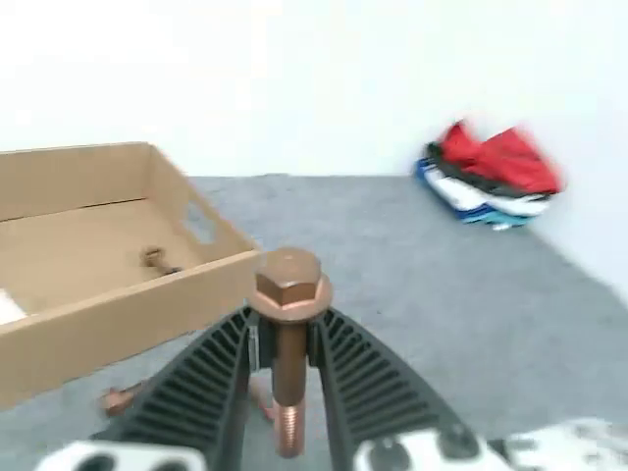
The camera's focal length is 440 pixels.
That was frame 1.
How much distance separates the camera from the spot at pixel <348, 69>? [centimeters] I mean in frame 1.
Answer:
56.3 cm
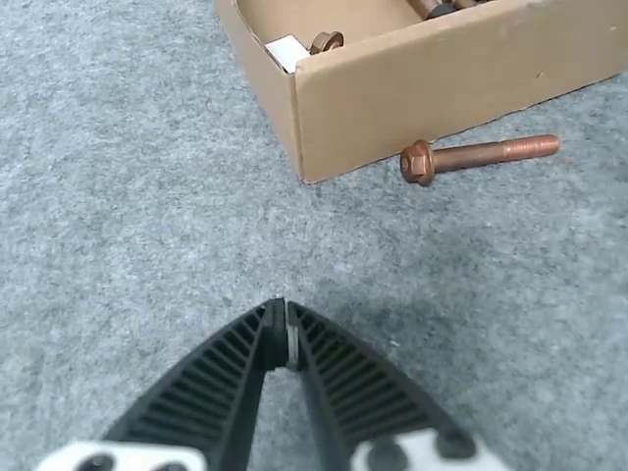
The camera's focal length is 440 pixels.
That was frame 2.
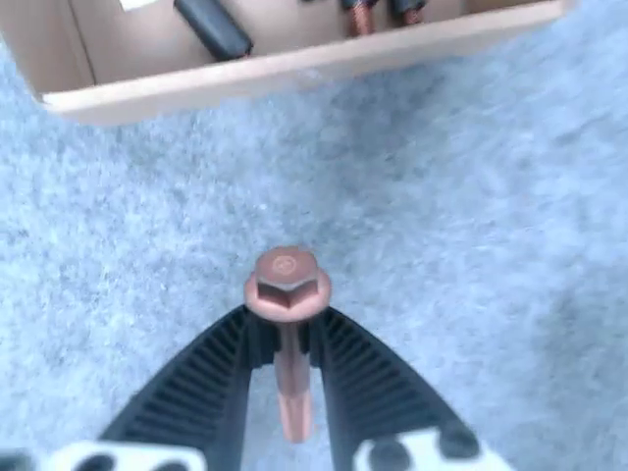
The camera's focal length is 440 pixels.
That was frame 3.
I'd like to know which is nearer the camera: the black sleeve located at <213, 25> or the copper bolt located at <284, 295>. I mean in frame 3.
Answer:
the copper bolt
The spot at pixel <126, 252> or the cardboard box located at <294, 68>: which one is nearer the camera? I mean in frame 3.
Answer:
the cardboard box located at <294, 68>
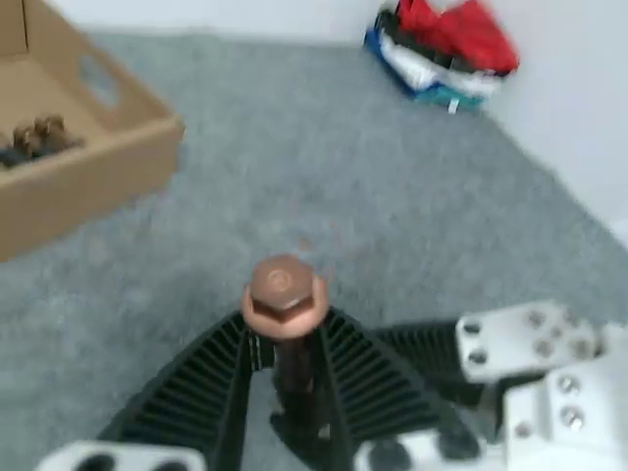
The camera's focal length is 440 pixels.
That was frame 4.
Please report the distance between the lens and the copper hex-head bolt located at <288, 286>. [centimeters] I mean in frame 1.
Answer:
10.8 cm
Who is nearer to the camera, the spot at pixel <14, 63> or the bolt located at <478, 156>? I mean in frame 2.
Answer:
the bolt located at <478, 156>
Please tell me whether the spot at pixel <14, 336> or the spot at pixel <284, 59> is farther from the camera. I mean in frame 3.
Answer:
the spot at pixel <14, 336>
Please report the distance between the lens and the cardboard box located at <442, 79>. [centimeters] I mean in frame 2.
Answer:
18.0 cm
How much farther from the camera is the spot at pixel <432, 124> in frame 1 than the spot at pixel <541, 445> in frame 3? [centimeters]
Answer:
41.5 cm
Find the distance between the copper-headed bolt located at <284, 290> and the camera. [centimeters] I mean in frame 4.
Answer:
10.9 cm
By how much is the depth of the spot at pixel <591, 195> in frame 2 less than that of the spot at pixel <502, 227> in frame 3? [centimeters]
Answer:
5.0 cm
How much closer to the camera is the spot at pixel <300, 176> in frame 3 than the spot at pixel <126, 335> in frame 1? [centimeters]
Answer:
6.8 cm
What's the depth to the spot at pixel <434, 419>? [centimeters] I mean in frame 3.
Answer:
8.0 cm
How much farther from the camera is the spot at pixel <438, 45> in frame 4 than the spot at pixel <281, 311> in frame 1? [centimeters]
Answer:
50.6 cm
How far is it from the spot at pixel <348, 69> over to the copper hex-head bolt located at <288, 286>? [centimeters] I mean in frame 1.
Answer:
51.0 cm
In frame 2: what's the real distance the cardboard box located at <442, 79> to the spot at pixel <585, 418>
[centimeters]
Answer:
13.8 cm
